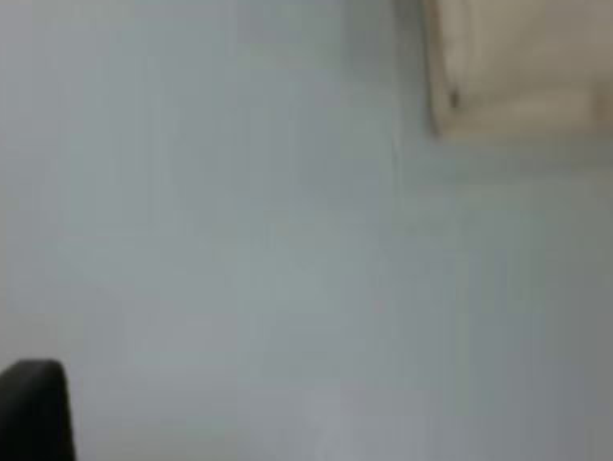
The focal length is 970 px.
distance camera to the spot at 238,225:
0.371 m
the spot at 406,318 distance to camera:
0.369 m
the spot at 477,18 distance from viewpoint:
0.326 m
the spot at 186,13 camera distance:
0.373 m
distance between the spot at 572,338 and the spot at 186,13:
0.192 m
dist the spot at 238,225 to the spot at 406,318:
0.073 m
